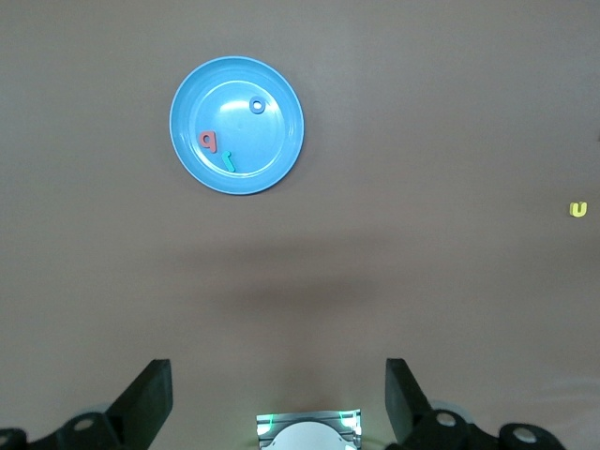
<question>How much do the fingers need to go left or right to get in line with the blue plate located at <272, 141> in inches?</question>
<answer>1.5 left</answer>
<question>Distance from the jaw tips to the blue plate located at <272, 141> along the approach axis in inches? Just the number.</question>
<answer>16.2</answer>
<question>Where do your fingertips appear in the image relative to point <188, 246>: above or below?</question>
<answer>below</answer>
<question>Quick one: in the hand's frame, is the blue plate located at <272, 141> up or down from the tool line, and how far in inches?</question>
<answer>6.4 up</answer>
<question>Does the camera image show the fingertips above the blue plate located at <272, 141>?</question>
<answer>no</answer>
